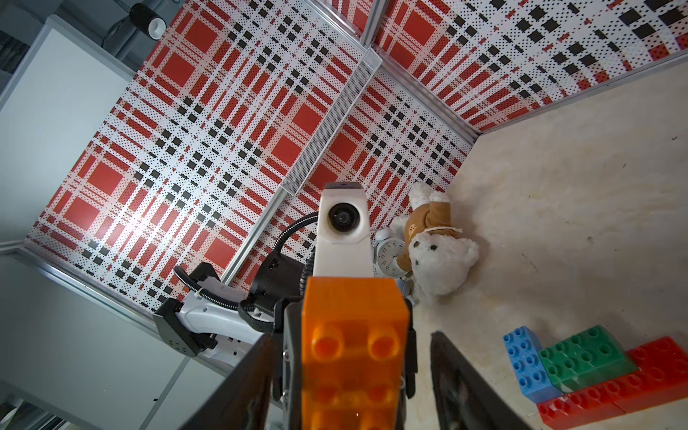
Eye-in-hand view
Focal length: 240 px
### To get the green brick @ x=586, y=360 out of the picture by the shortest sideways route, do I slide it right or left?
right

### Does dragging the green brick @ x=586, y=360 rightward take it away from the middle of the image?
yes

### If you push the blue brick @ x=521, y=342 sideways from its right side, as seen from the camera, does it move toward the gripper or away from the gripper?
toward the gripper

